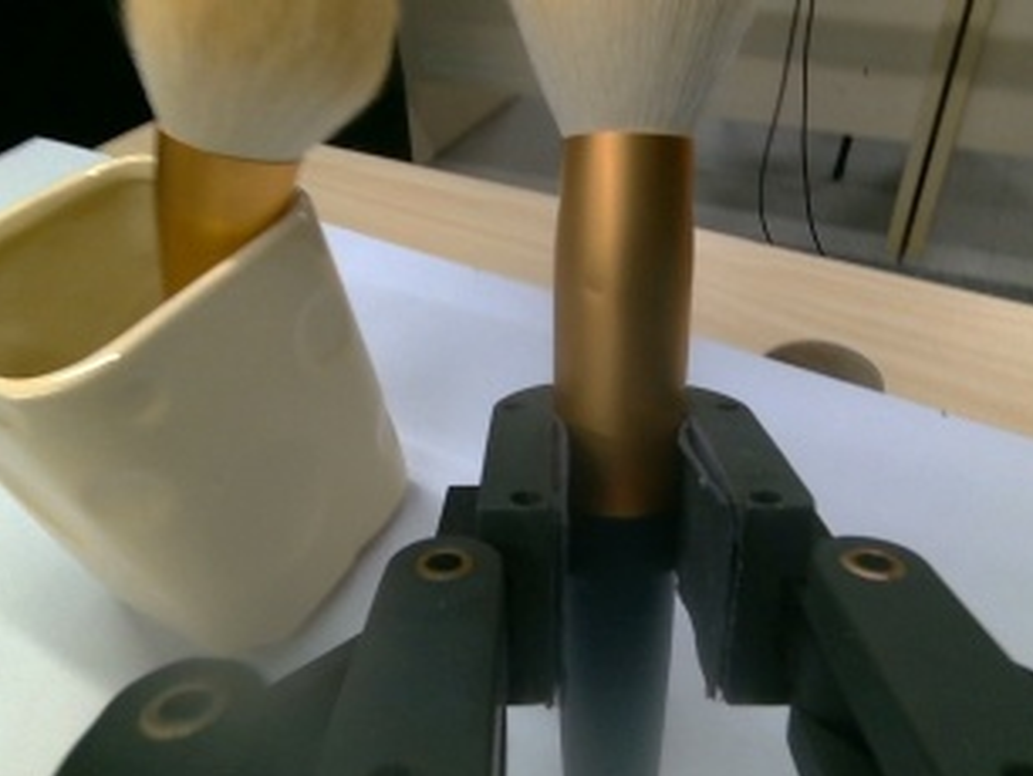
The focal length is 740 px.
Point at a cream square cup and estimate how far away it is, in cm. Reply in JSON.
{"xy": [173, 420], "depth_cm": 14.9}
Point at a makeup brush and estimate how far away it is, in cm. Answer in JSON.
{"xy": [265, 72], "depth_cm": 13.2}
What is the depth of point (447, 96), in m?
1.676
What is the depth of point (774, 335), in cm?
31.7
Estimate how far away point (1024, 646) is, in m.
0.186
